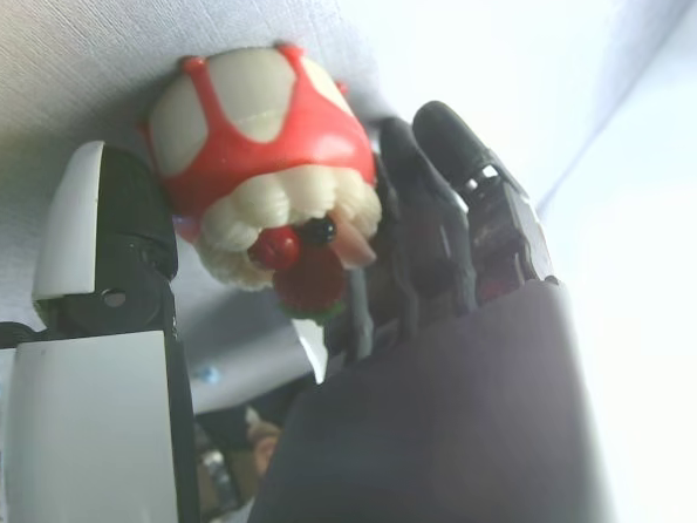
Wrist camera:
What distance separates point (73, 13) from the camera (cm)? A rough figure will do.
8cm.
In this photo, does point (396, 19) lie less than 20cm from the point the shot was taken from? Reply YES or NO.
YES
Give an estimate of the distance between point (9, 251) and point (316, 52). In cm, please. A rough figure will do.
Estimated: 13cm.
